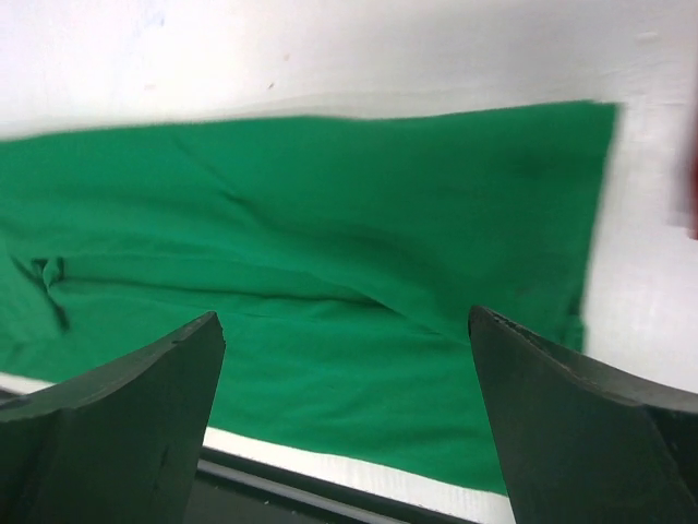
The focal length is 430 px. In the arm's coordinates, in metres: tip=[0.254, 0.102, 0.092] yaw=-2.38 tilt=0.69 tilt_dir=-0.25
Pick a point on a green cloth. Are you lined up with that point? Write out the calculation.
Green cloth: at (343, 242)
Going straight down, the gripper lands at: (409, 259)
Error right in the image ≈ -0.037 m
Error up in the image ≈ 0.005 m
Image right, in the arm's axes = (cos(yaw), sin(yaw)) = (cos(-2.38), sin(-2.38)) = (-0.724, -0.690)
Image up, in the arm's axes = (-sin(yaw), cos(yaw)) = (0.690, -0.724)
Move = error right * image right + error up * image up = -0.037 * (-0.724, -0.690) + 0.005 * (0.690, -0.724) = (0.030, 0.022) m
Goal = tip + move = (0.254, 0.102) + (0.030, 0.022) = (0.284, 0.124) m
Distance to move = sqrt(0.030^2 + 0.022^2) = 0.037 m
Lined up (within 0.02 m)? 0.037 >= 0.02, so no
